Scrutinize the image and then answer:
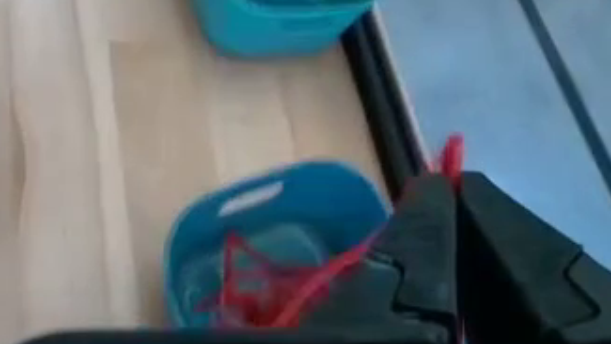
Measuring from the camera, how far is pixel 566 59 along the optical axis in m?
1.781

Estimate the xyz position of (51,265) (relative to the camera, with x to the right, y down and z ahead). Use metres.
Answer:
(-0.112, 0.041, 0.296)

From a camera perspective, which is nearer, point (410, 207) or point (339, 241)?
point (410, 207)

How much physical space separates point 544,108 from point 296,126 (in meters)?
1.456

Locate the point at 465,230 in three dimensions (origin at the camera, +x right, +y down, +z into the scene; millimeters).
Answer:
(23, 8, 87)

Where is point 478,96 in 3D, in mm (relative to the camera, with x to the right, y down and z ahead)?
(462, -200, 1578)

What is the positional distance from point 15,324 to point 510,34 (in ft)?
5.559

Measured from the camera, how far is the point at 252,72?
374 millimetres

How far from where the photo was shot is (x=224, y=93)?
36.2 centimetres

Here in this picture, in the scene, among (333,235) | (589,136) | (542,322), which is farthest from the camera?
(589,136)

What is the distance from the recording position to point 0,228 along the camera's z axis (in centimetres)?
29.6

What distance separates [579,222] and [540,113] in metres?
0.320

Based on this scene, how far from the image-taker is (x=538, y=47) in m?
1.756

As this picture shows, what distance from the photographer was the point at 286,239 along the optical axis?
0.326 meters

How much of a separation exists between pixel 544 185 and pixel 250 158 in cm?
134.3

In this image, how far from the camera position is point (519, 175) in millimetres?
1511

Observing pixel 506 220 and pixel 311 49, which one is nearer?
pixel 506 220

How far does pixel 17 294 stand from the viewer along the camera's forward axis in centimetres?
28.7

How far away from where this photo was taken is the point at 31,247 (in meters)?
0.296

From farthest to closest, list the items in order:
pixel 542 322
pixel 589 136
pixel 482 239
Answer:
pixel 589 136 > pixel 482 239 > pixel 542 322

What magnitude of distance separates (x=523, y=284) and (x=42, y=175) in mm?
286

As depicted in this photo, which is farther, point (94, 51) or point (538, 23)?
point (538, 23)

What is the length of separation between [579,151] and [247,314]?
5.106 ft
